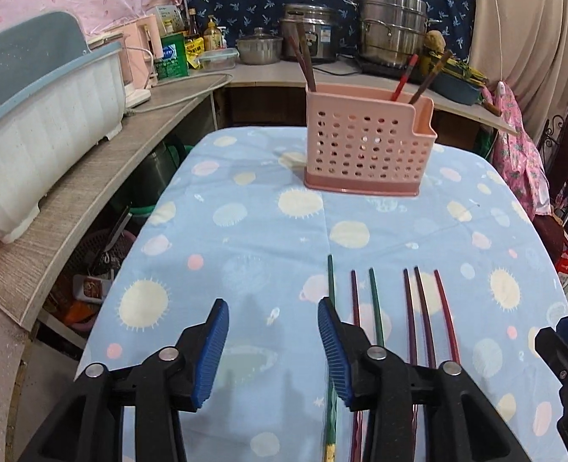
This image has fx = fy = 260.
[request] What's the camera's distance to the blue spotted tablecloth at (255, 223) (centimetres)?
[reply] 33.1
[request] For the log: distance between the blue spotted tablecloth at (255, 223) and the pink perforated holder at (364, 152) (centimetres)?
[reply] 17.4
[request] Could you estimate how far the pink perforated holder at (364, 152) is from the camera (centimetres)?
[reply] 32.7
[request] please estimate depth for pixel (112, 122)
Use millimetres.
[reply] 378
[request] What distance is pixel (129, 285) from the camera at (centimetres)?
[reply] 26.4
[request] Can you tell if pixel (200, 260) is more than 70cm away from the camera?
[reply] no
